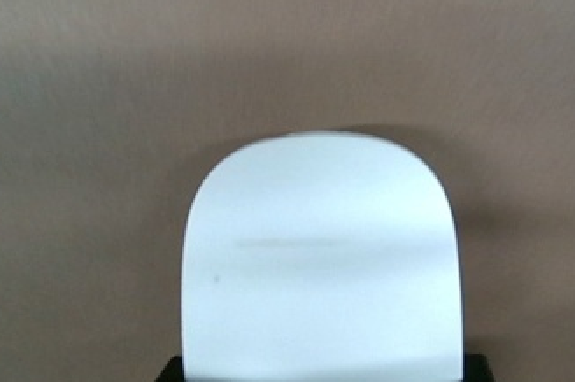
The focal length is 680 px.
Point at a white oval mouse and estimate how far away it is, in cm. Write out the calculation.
Position in the image: (321, 314)
Edges: (183, 338), (461, 338)
Size in the image = 461 − 183 = 278 px
Real size ≈ 6.0 cm
Distance from the camera = focal length × real size / size in the image = 680 × 6.0 / 278 = 14.7 cm
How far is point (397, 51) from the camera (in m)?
0.15
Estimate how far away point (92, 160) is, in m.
0.15
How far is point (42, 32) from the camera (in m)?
0.15
